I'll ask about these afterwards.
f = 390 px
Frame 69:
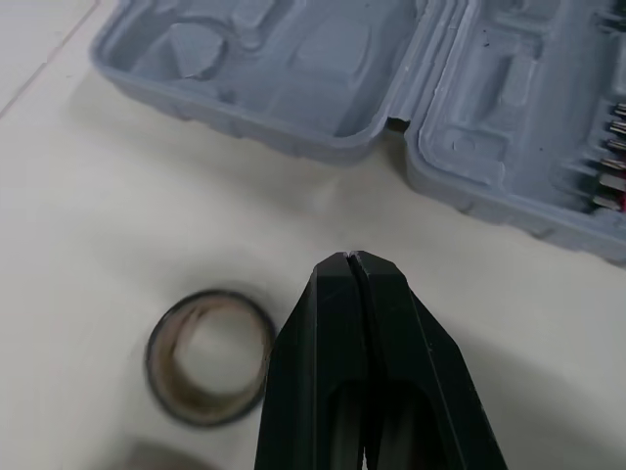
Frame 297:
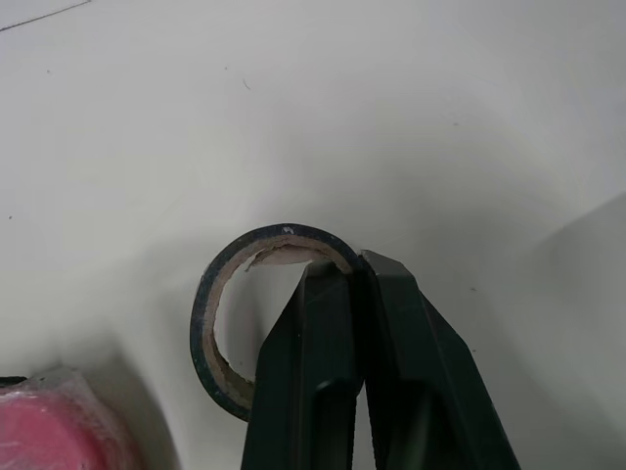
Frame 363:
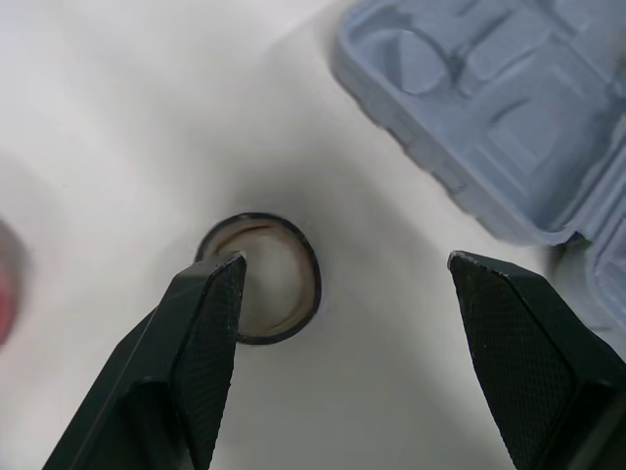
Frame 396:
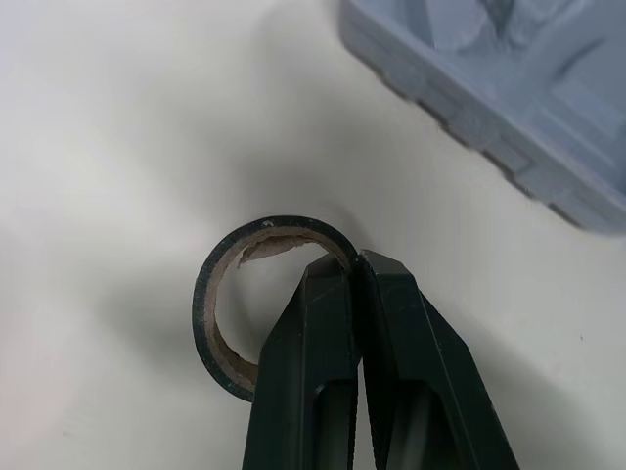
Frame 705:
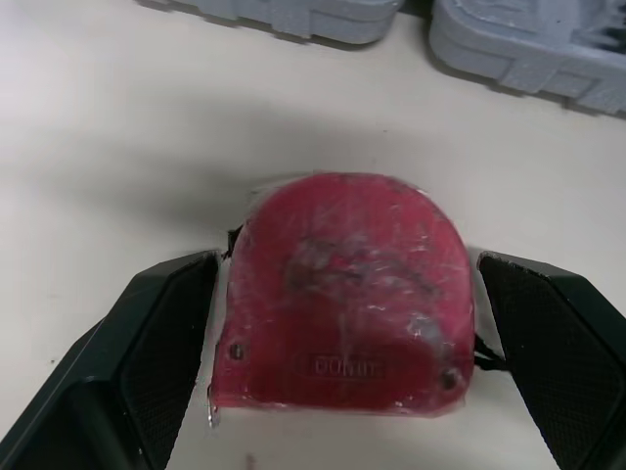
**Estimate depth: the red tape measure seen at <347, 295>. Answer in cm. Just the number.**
8.0

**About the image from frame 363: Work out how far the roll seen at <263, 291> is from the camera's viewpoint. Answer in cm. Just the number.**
12.9

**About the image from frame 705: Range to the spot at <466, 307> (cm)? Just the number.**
8.2

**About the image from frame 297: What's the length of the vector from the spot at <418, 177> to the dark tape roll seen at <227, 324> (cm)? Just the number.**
7.2

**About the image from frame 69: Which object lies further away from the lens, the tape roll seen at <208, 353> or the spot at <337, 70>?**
spot at <337, 70>

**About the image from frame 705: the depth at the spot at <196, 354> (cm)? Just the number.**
8.4

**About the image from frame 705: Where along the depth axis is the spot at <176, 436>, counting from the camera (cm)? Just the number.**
7.3

